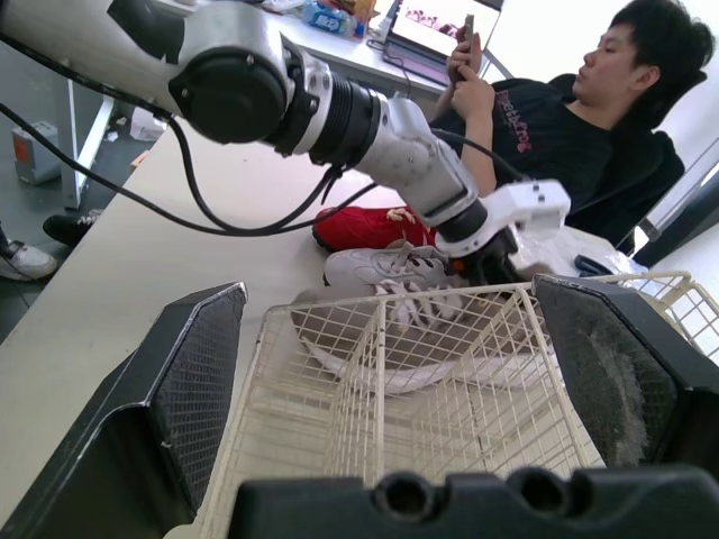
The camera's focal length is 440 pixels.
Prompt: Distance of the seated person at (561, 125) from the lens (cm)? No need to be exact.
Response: roughly 91 centimetres

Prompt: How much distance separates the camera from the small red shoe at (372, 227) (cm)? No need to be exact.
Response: roughly 48 centimetres

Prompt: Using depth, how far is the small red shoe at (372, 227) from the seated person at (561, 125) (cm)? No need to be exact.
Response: roughly 65 centimetres

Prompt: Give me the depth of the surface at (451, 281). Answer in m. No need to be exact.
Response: roughly 0.43 metres

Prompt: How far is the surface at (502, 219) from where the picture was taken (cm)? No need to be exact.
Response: roughly 36 centimetres

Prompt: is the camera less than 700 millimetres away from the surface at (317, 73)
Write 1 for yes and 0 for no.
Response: 1

